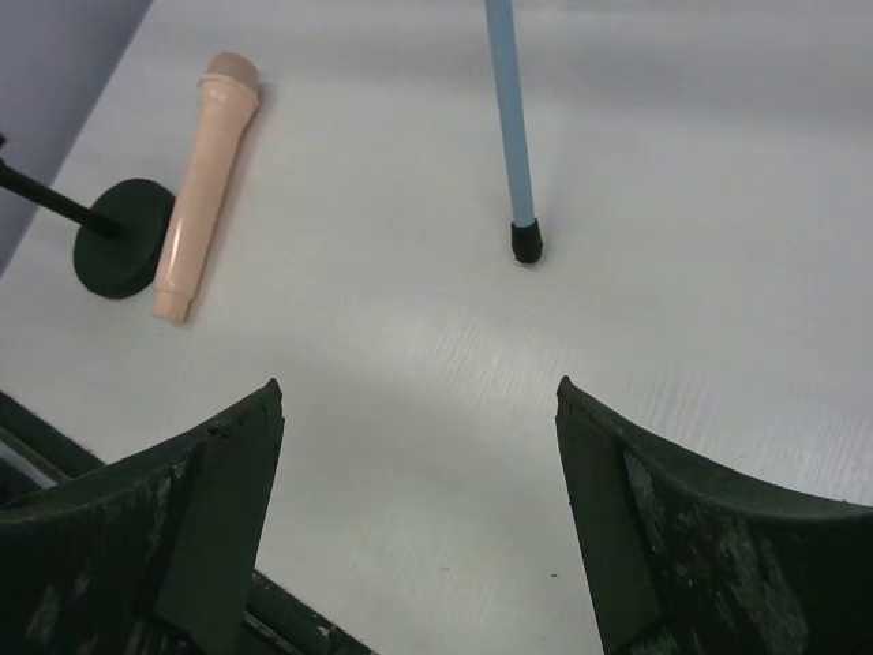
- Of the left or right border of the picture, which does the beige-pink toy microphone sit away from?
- Right.
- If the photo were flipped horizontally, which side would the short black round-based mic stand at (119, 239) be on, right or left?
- Right.
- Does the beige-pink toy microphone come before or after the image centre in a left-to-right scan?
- Before.
